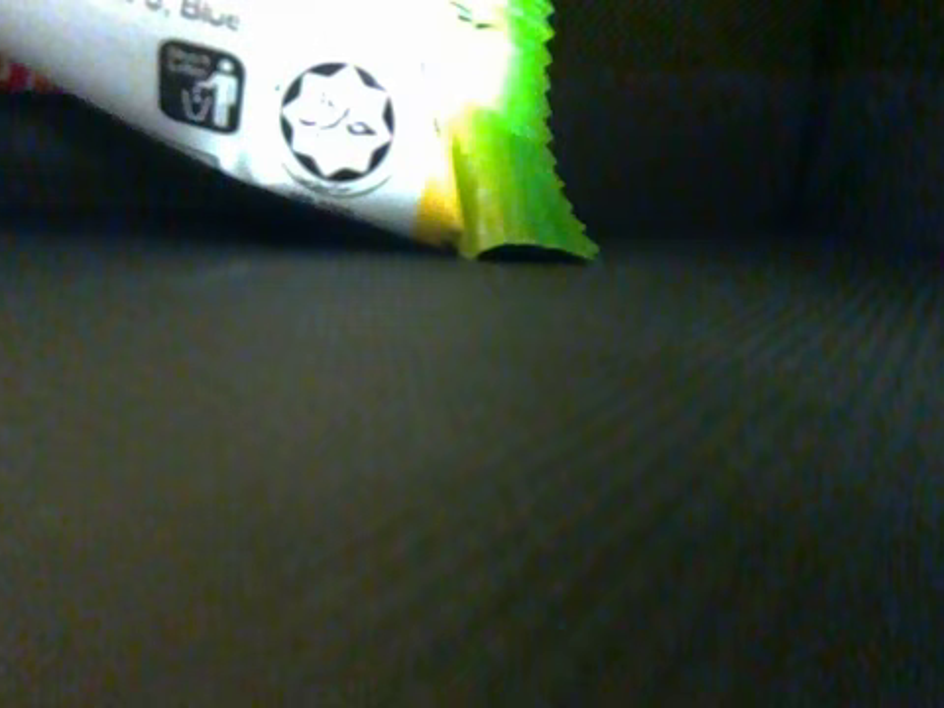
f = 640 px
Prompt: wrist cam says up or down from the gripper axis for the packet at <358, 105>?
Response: up

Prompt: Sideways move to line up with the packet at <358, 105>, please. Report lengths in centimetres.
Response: 0.5 left

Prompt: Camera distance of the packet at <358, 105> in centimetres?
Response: 4.4

